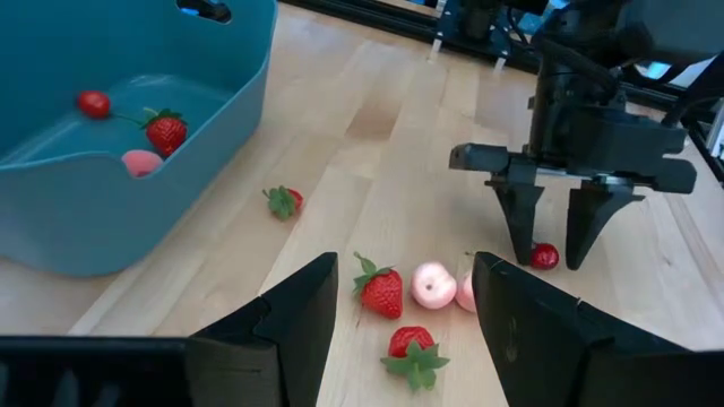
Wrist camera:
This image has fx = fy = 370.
After mirroring the image left-to-right, on which side of the gripper, right or left, would the red strawberry near 164,126 sit?
Options: left | right
right
Seen from the camera, would moving rightward make the gripper's sideways miss of the cherry tomato near 94,102 worse?
Options: no | yes
yes
If someone wants the gripper to touch the red strawberry near 164,126, which way, right or left, should they move it in the camera's view?
Options: left | right
left
